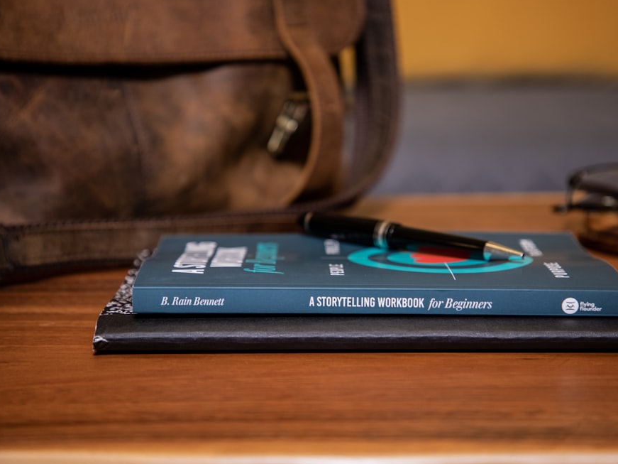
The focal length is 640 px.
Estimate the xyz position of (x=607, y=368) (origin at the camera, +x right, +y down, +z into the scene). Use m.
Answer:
(0.14, 0.06, 0.30)

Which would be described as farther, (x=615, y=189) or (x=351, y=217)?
(x=615, y=189)

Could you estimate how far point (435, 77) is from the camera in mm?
1198

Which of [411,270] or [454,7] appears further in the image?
[454,7]

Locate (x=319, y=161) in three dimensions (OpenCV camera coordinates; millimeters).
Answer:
(9, -61, 548)

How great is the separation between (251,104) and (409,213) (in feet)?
0.66

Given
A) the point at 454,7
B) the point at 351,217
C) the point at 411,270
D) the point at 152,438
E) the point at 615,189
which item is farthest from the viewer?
the point at 454,7

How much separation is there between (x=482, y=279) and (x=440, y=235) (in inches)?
2.2

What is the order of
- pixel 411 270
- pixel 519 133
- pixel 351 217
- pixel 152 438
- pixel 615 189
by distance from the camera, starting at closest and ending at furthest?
pixel 152 438, pixel 411 270, pixel 351 217, pixel 615 189, pixel 519 133

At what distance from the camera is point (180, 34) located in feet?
1.68

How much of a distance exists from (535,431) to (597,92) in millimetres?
942

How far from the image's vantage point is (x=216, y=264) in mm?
363

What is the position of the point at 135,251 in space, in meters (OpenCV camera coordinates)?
(-0.13, 0.02, 0.49)

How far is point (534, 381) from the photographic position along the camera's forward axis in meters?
0.29

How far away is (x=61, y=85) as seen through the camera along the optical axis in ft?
1.62

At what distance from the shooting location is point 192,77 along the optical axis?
1.74 feet

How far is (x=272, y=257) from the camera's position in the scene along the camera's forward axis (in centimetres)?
38

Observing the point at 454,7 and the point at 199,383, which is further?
the point at 454,7

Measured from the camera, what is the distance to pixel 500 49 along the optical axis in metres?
1.15

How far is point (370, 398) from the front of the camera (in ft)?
0.89

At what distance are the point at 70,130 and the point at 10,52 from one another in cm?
7

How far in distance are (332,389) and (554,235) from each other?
8.9 inches

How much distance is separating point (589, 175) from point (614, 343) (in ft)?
1.10
